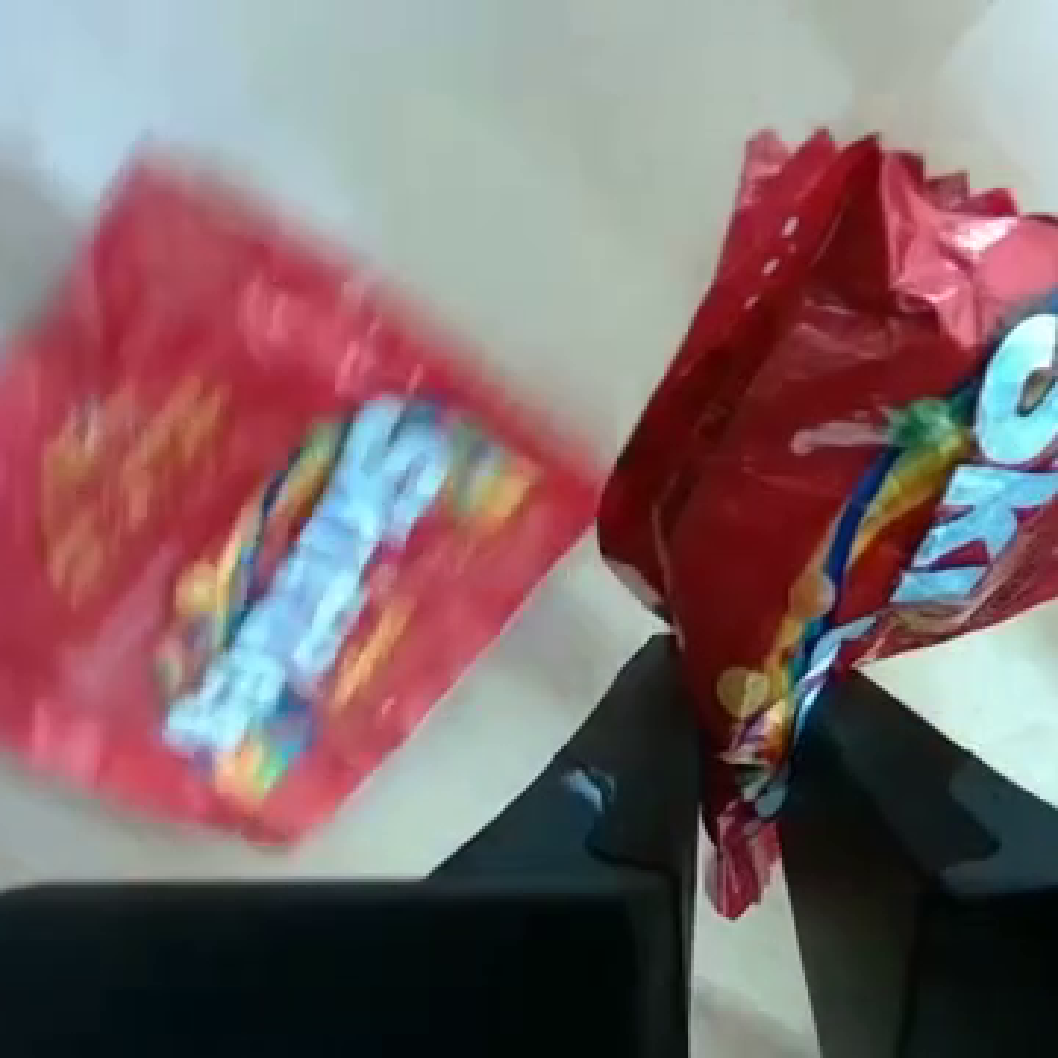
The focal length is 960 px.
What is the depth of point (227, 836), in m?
0.153
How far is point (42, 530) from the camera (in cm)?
12.8
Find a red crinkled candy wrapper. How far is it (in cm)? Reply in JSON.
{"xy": [242, 512], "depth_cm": 13.1}
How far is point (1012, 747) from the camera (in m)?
0.172
